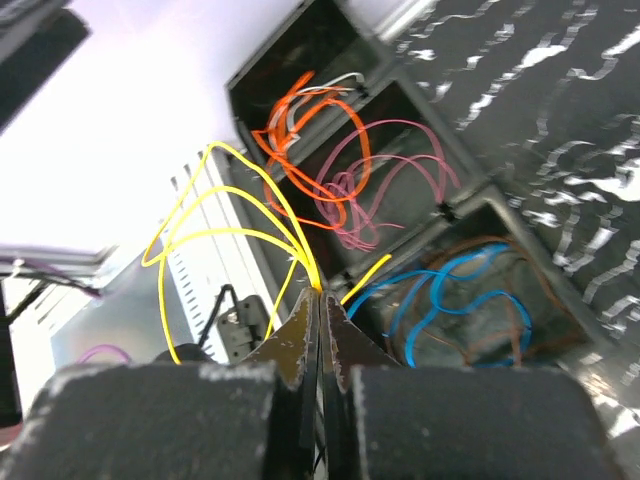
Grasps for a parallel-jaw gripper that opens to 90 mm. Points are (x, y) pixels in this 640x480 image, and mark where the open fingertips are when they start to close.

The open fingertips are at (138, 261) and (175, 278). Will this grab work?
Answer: Yes

